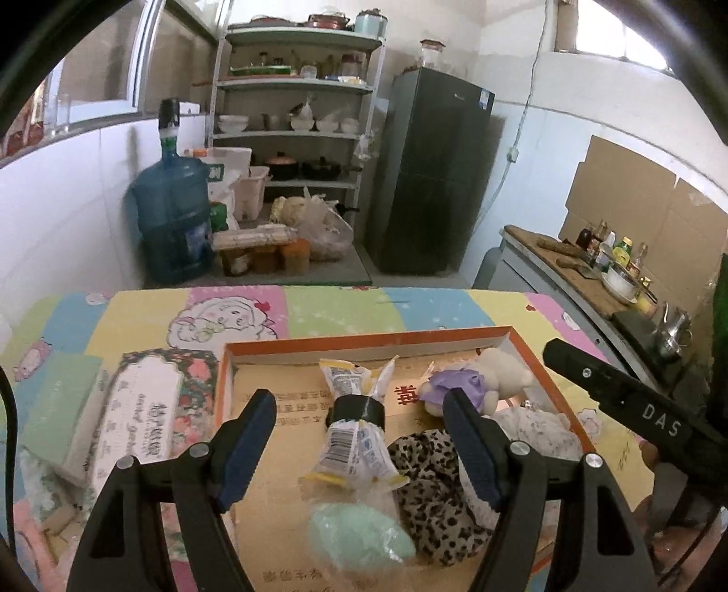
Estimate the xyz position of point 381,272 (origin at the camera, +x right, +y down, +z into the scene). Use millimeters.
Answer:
(146, -337, 2045)

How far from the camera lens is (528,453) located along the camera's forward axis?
6.6cm

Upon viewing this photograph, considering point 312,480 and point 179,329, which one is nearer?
point 312,480

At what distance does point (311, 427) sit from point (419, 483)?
9.1 centimetres

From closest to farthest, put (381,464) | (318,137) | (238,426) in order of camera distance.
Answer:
1. (238,426)
2. (381,464)
3. (318,137)

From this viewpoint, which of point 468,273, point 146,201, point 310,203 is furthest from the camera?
point 468,273

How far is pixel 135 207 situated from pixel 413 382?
944mm

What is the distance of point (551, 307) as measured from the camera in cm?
42.1

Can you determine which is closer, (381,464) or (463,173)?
(381,464)

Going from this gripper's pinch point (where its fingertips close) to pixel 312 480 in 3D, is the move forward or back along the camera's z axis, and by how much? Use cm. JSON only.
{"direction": "forward", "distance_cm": 3.6}

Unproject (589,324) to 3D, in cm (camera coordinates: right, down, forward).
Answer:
(71.8, 1.8, 66.3)

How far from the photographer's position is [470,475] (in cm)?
7.8

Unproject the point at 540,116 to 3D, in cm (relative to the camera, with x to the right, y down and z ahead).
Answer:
(111.8, -125.8, 112.5)

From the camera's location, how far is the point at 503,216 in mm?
1661

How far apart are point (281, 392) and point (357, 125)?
182.5 centimetres

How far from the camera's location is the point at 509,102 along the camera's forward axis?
130.9 cm

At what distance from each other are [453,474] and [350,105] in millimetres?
2117

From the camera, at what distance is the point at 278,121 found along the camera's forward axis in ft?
4.600

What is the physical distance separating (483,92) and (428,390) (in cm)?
190.6

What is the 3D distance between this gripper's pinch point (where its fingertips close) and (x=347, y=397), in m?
0.061

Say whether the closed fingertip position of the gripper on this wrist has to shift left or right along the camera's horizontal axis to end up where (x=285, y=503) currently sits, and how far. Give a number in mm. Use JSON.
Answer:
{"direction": "left", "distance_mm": 50}

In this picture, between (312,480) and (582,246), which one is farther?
(582,246)

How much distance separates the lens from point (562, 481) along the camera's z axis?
0.056 metres

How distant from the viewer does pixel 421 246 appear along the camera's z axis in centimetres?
195.8

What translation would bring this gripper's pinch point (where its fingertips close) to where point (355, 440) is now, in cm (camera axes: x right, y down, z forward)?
(-0.3, 4.0, 3.0)

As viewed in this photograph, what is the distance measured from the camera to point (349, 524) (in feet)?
0.383

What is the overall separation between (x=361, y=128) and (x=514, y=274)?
132.2 centimetres
